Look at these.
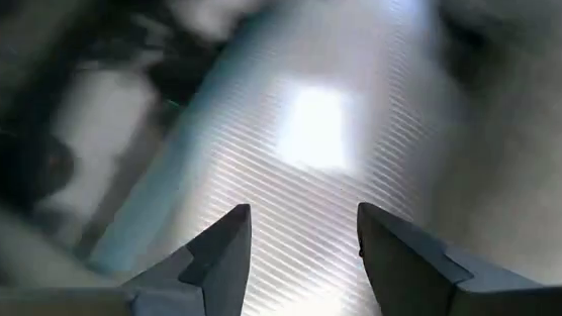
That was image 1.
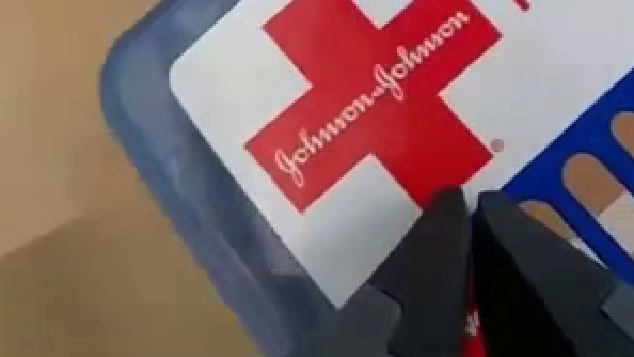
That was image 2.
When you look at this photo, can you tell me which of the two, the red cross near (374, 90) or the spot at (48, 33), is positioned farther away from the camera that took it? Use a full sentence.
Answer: Comparing how far the red cross near (374, 90) and the spot at (48, 33) are from the camera, the farther is the spot at (48, 33).
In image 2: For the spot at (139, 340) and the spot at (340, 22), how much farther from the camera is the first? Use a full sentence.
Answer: With the spot at (340, 22) set to zero depth, the spot at (139, 340) sits at 21 millimetres.
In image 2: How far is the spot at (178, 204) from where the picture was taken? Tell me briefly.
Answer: The spot at (178, 204) is at a depth of 117 millimetres.
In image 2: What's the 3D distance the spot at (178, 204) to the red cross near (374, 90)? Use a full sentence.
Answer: The distance from the spot at (178, 204) to the red cross near (374, 90) is 37 millimetres.
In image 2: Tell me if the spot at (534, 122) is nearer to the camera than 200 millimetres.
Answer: yes
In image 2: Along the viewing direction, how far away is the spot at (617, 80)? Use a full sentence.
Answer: Measured from the camera, the spot at (617, 80) is 103 millimetres away.
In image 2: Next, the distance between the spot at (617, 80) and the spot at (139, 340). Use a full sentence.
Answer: Between the spot at (617, 80) and the spot at (139, 340), the distance is 96 millimetres.
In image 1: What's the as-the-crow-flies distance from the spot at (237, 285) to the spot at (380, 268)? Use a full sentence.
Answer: A string stretched from the spot at (237, 285) to the spot at (380, 268) would measure 39 millimetres.
